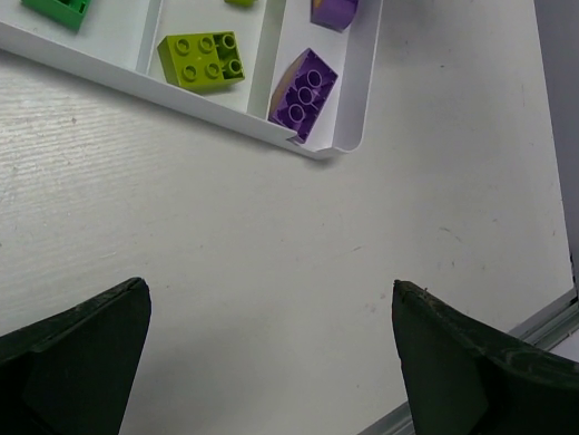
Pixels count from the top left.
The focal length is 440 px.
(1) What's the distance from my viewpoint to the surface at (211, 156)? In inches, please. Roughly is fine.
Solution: 12 inches.
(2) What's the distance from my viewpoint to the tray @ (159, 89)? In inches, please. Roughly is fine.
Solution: 10 inches.
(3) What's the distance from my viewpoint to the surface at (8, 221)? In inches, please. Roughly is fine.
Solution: 9 inches.
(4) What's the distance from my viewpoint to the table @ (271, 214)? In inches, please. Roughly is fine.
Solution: 13 inches.
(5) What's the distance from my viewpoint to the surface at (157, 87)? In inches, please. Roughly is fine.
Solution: 10 inches.
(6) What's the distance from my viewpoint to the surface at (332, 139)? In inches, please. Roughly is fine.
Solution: 14 inches.
